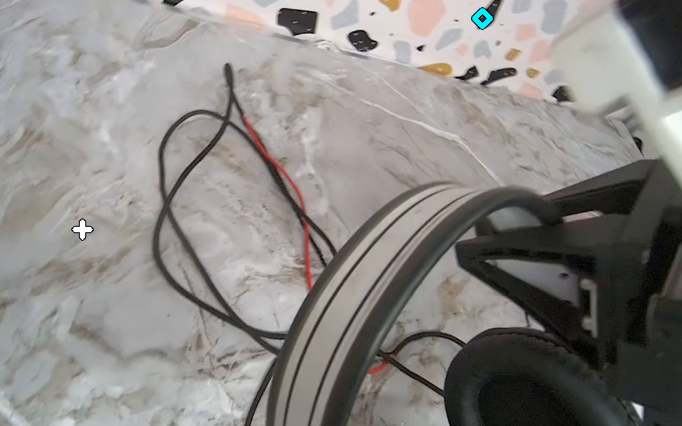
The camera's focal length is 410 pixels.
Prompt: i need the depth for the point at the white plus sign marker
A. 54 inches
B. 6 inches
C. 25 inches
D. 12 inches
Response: D

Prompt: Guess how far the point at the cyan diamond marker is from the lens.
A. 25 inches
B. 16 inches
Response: A

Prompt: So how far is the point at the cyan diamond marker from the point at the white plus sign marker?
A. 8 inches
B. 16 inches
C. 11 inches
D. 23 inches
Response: D

